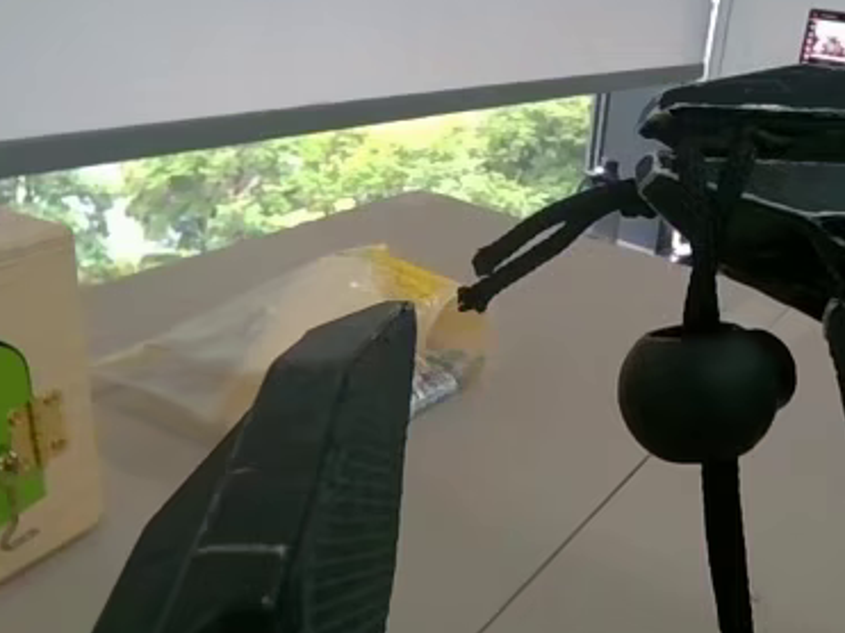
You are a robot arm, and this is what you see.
how long the round black toggle is? Use a full sentence.
Along its longest axis, the round black toggle measures 0.022 metres.
Give your best guess for how wide the round black toggle is. Use a full sentence.
The round black toggle is roughly 0.015 metres across.
